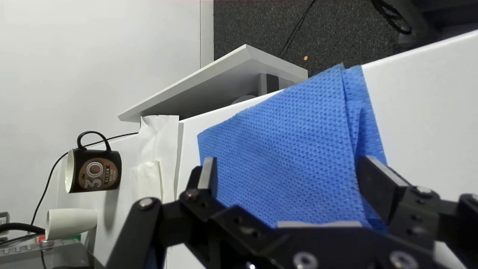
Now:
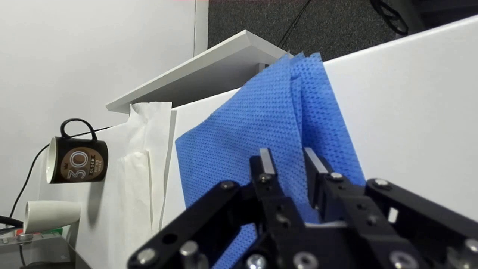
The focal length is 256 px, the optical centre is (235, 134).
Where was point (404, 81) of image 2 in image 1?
[382, 98]
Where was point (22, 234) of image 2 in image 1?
[44, 240]
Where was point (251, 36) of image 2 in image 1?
[251, 50]
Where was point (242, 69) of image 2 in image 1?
[245, 79]
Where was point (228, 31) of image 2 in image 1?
[233, 36]
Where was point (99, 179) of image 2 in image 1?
[114, 187]
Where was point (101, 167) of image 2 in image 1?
[115, 176]
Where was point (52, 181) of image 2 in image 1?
[71, 191]
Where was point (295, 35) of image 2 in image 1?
[300, 37]
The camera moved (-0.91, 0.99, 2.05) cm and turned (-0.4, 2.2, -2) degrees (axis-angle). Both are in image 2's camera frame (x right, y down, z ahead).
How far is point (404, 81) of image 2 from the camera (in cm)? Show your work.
In image 1: (382, 98)
Lens distortion: small
Corrected for the turn = (382, 98) rotated by (0.4, -2.2, 2) degrees = (370, 102)
Parallax in x = 370 - 404 = -34 px
Pixels from centre = 370 - 235 = 135 px
Depth = (focal length * move right - pixels from centre * move ahead) / parallax = (256 * (-0.91) - 135 * 2.05) / (-34) = (-232.96 - 276.75) / (-34) = -509.71 / (-34) = 15.0 cm
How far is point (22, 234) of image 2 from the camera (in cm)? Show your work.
In image 1: (44, 240)
Lens distortion: small
Corrected for the turn = (44, 240) rotated by (0.4, -2.2, 2) degrees = (25, 234)
Parallax in x = 25 - 22 = 3 px, too small to triangulate
Estimated depth ≈ 65.6 cm
